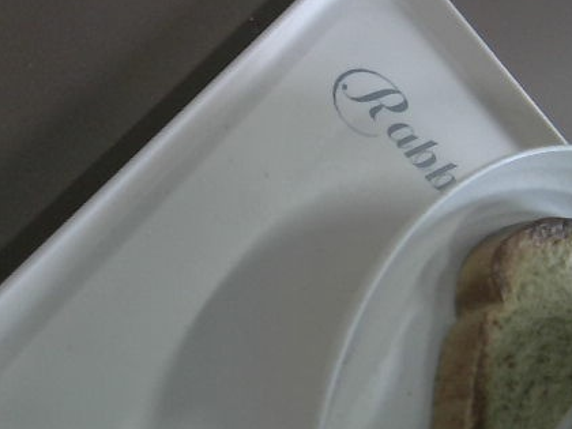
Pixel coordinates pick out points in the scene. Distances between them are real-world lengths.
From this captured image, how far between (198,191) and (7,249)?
2.10 inches

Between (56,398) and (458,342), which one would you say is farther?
(458,342)

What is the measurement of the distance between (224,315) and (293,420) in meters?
0.036

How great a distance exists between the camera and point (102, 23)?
0.581 feet

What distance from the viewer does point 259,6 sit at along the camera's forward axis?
8.01 inches

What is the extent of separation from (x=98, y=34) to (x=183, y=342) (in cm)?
8.9

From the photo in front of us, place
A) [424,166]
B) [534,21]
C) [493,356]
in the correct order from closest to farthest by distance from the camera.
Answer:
[493,356]
[424,166]
[534,21]

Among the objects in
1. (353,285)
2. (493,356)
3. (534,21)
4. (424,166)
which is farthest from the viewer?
(534,21)

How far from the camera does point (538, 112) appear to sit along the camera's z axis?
0.807ft

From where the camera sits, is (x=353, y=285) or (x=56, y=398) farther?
(x=353, y=285)

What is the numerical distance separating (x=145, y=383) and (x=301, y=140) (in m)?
0.087

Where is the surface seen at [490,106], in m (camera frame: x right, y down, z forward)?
(0.078, -0.041, 0.243)

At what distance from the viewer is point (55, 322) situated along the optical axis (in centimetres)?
15.7

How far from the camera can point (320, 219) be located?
7.88 inches

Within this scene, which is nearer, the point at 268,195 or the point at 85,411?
the point at 85,411

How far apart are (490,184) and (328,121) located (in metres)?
0.054

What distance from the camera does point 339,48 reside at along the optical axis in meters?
0.215

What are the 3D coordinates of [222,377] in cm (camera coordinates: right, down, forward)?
(-1.7, 4.5, 17.7)

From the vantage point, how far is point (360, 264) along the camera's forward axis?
0.205m

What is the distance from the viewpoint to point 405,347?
18.7cm

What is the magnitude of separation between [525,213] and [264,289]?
0.086 m

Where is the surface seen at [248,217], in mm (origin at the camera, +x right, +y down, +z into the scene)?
(-11, 1, 188)

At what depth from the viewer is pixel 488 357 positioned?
17.5 cm
